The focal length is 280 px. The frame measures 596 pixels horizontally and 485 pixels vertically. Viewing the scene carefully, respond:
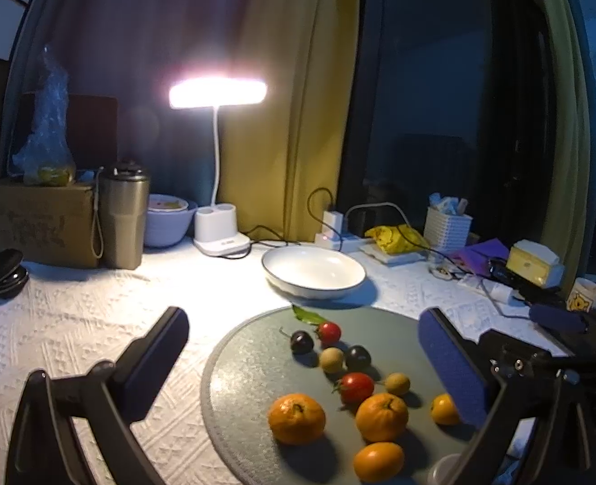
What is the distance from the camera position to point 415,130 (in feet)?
2.390

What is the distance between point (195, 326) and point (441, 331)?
28.5 centimetres

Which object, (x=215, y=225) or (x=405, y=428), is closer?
(x=405, y=428)

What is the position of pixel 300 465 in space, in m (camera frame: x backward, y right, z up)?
(-0.157, 0.001, -0.168)

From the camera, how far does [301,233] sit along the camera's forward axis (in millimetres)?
658

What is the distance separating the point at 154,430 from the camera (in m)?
0.160

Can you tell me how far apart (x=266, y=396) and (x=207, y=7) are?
690 millimetres

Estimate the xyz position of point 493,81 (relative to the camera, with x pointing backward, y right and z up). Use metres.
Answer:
(-0.829, 0.863, 0.703)

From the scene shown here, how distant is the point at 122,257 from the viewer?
370 millimetres

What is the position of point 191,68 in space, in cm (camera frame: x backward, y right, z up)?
(-46.3, -22.6, 36.3)

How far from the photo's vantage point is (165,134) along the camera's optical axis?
1.695 feet

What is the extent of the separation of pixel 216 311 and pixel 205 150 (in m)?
0.319

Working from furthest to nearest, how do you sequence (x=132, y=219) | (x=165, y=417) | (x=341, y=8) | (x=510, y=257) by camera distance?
(x=510, y=257)
(x=341, y=8)
(x=132, y=219)
(x=165, y=417)

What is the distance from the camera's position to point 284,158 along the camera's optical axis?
0.553 meters

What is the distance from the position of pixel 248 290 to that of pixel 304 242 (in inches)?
10.87

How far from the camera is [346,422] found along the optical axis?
7.90 inches

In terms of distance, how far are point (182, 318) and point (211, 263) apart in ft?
1.290

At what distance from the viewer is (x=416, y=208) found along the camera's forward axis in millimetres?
833

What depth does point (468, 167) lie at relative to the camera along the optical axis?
0.895 meters

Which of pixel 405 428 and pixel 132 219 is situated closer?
pixel 405 428

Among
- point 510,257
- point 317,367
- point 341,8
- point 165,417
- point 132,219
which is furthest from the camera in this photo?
point 510,257

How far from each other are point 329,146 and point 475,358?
55.2cm

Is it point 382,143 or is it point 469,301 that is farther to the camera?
point 382,143
